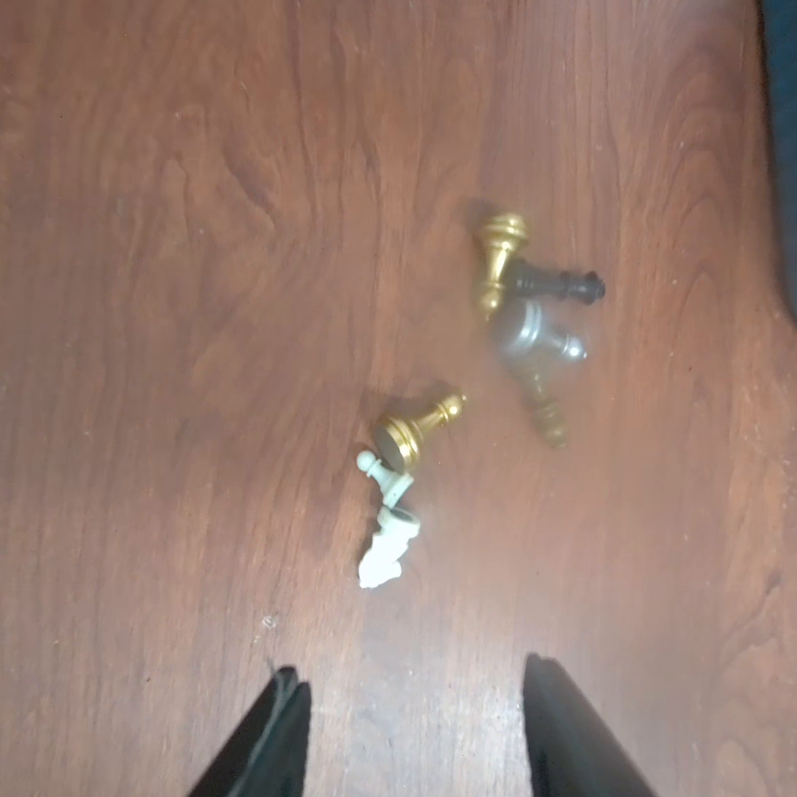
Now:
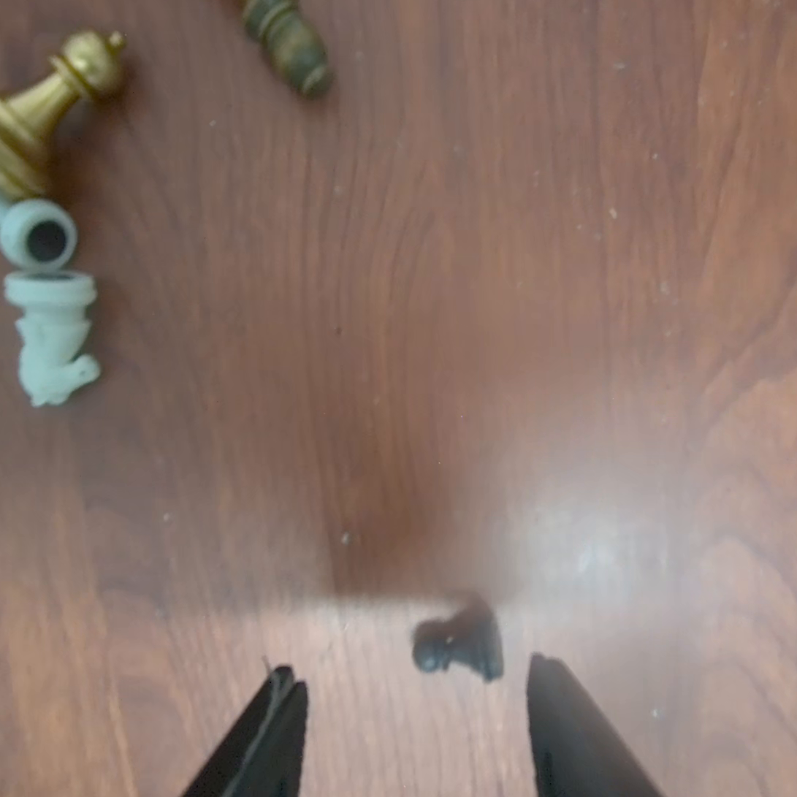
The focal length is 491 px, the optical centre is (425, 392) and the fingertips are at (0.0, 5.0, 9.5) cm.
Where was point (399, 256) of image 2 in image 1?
[578, 537]
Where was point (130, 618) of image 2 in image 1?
[368, 743]
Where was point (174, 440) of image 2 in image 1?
[429, 621]
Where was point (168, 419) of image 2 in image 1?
[429, 607]
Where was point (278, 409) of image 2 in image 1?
[496, 613]
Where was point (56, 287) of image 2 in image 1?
[401, 520]
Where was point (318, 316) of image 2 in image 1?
[529, 561]
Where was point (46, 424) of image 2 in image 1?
[352, 597]
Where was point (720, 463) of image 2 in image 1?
[729, 692]
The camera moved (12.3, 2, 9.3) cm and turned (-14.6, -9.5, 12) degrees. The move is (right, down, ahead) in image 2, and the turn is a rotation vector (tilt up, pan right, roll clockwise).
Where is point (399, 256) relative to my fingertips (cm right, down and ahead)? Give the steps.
In image 1: (578, 537)
Lens distortion: small
With the camera's turn undone = (578, 537) rotated by (14.6, 9.5, -12) degrees = (681, 370)
Parallax in x = 681 - 399 = 282 px
Pixels from centre = 681 - 425 = 256 px
Depth = (focal length * move right - pixels from centre * move ahead) / parallax = (491 * 12.3 - 256 * 9.3) / 282 = (6039.3 - 2380.8) / 282 = 3658.5 / 282 = 13.0 cm
Right of the camera ≈ -0.7 cm
Down from the camera ≈ -3.4 cm
Offset = (right, down, depth) - fingertips = (-0.7, -3.4, 13.0) - (0.0, 5.0, 9.5) = (-0.7, -8.4, 3.5) cm
Between the fingers? no
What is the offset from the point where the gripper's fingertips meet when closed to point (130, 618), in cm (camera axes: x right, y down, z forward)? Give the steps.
In image 1: (368, 743)
Lens distortion: small
With the camera's turn undone = (368, 743) rotated by (14.6, 9.5, -12) degrees = (505, 578)
Parallax in x = 505 - 130 = 375 px
Pixels from centre = 505 - 425 = 80 px
Depth = (focal length * move right - pixels from centre * move ahead) / parallax = (491 * 12.3 - 80 * 9.3) / 375 = (6039.3 - 744) / 375 = 5295.3 / 375 = 14.1 cm
Right of the camera ≈ -8.5 cm
Down from the camera ≈ 6.1 cm
Offset = (right, down, depth) - fingertips = (-8.5, 6.1, 14.1) - (0.0, 5.0, 9.5) = (-8.5, 1.1, 4.6) cm
Between the fingers? no
